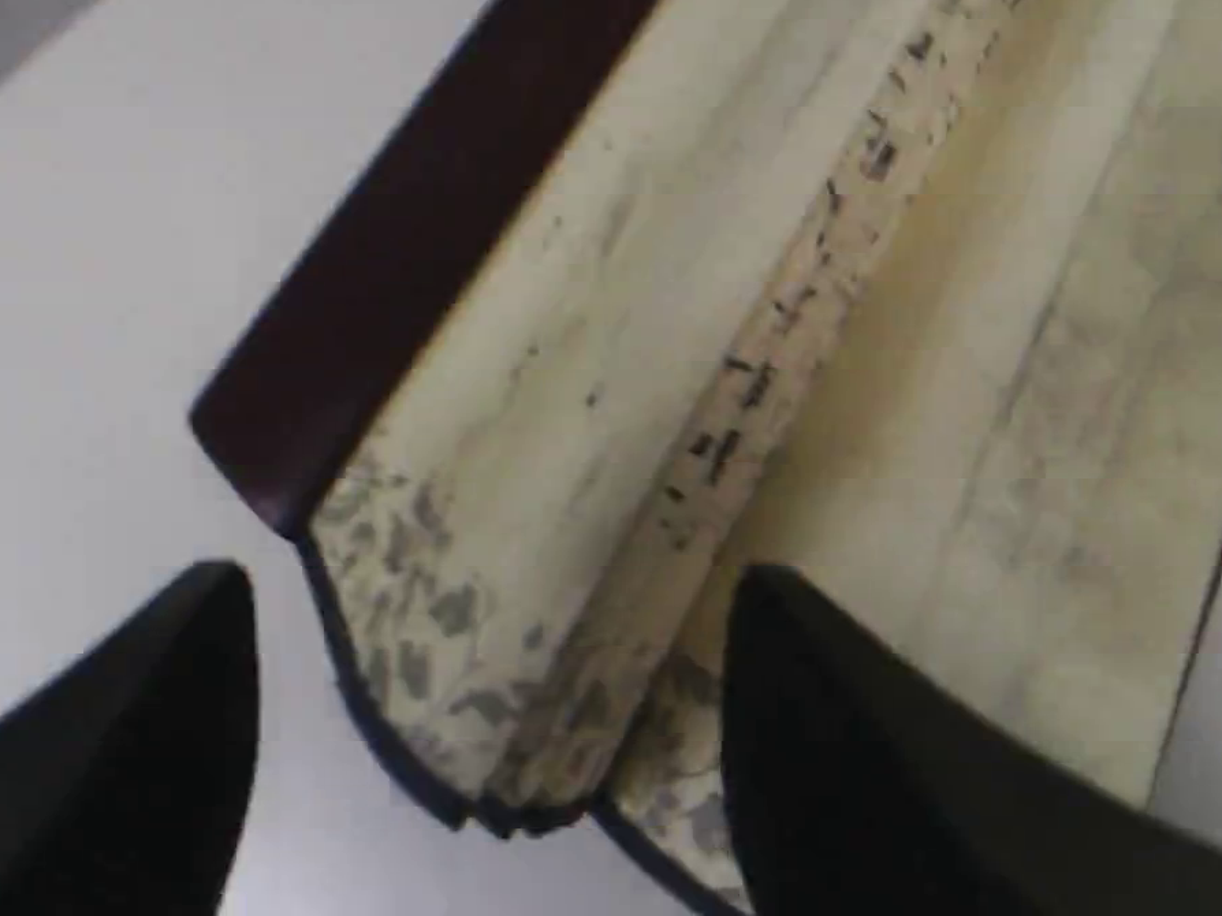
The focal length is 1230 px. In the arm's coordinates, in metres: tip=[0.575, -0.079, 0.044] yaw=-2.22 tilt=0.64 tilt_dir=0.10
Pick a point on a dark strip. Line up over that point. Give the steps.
Dark strip: at (304, 384)
Where the gripper would land: (577, 633)
Gap right in the picture ≈ -0.056 m
Gap up in the picture ≈ 0.032 m
Picture right, in the arm's axes = (cos(yaw), sin(yaw)) = (cos(-2.22), sin(-2.22)) = (-0.605, -0.797)
Picture up, in the arm's axes = (-sin(yaw), cos(yaw)) = (0.797, -0.605)
Move = gap right × picture right + gap up × picture up = -0.056 × (-0.605, -0.797) + 0.032 × (0.797, -0.605) = (0.059, 0.025) m
New position = tip + move = (0.575, -0.079) + (0.059, 0.025) = (0.634, -0.054) m
Distance to move = √(0.059² + 0.025²) = 0.064 m
Already lined up (within 0.02 m)? 0.064 ≥ 0.02, so no
